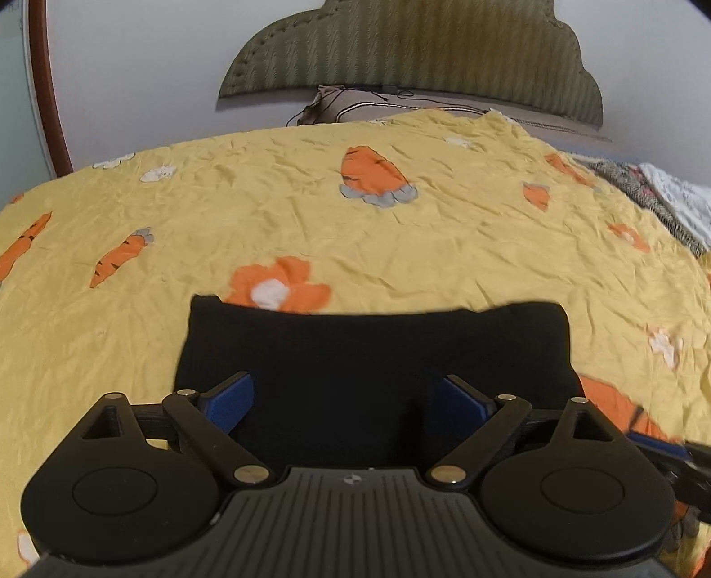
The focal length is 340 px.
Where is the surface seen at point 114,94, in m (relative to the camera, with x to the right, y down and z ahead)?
(-0.949, -0.784, 0.903)

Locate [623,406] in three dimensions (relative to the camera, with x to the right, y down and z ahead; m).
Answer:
(0.232, 0.098, 0.207)

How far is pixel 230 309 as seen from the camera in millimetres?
243

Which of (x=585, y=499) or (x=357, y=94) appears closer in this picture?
(x=585, y=499)

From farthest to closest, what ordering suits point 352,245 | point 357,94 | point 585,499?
1. point 357,94
2. point 352,245
3. point 585,499

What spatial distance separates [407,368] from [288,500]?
6.66 inches

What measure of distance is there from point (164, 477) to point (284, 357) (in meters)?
0.163

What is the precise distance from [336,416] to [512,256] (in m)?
0.266

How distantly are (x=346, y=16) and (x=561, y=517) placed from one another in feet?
4.664

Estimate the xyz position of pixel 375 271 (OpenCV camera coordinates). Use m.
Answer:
(0.018, -0.017, 0.311)

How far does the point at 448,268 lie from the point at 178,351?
0.253 metres

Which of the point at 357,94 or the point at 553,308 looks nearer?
the point at 553,308

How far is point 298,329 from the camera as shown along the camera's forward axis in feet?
0.760

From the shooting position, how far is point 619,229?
43.6cm

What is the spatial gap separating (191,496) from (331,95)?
1250 millimetres

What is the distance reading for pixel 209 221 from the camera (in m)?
0.365

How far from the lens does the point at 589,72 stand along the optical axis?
128.4cm

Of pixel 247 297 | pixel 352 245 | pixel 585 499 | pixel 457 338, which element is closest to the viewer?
pixel 585 499

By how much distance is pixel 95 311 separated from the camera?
0.250 m

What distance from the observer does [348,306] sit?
27.6 cm

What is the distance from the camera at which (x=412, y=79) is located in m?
1.201

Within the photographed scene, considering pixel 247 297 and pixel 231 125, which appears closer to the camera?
pixel 247 297

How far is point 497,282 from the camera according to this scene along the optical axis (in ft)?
1.018
